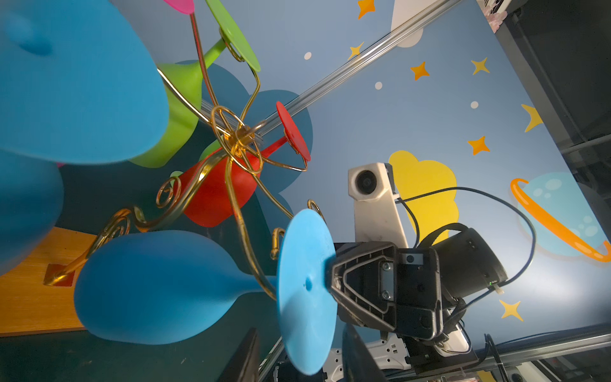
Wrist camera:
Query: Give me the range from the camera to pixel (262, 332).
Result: Roughly 595 mm from the viewpoint.
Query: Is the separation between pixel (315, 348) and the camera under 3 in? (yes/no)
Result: No
